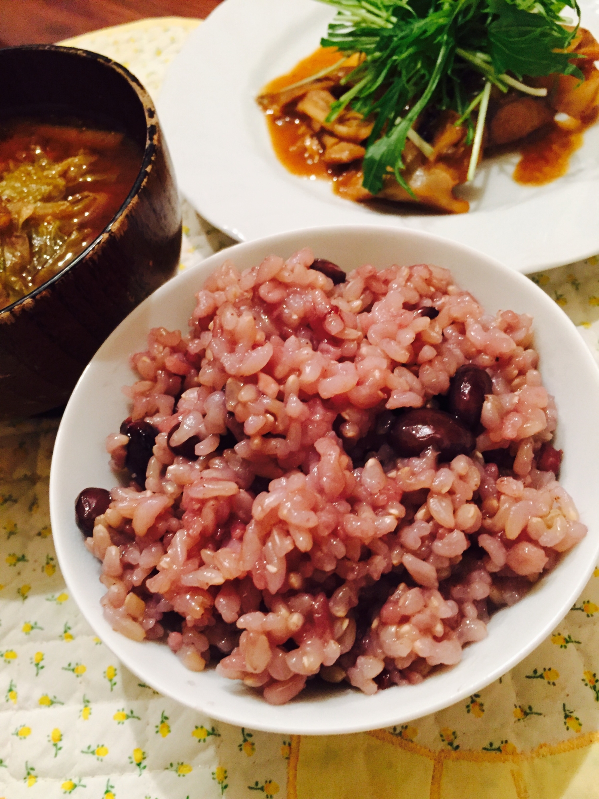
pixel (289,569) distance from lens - 16 centimetres
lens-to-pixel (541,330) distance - 18 centimetres
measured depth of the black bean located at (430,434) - 16 centimetres
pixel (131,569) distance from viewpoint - 17 centimetres
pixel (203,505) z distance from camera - 16 centimetres
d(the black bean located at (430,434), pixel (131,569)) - 7 centimetres
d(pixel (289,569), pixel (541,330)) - 8 centimetres
